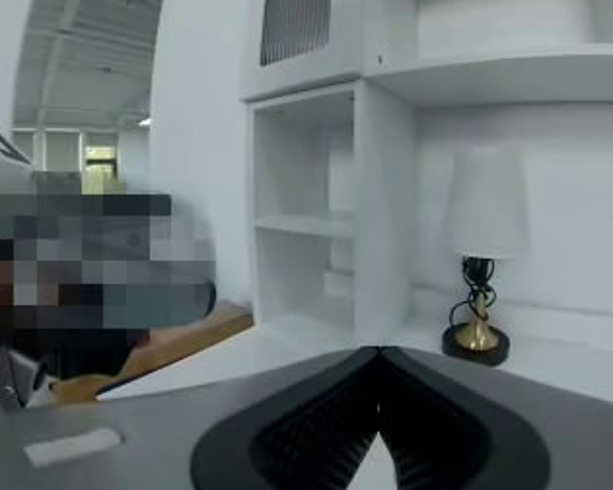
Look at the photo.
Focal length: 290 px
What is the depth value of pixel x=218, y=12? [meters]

I'd say 1.043 m.

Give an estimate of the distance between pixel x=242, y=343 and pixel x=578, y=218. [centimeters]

They're about 73.2 cm apart.

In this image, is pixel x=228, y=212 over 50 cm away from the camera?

Yes

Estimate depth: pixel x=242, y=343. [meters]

0.642 m or so.

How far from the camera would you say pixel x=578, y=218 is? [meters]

Estimated at 0.403 m.

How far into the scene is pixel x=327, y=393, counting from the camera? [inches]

I'd say 3.2 in.

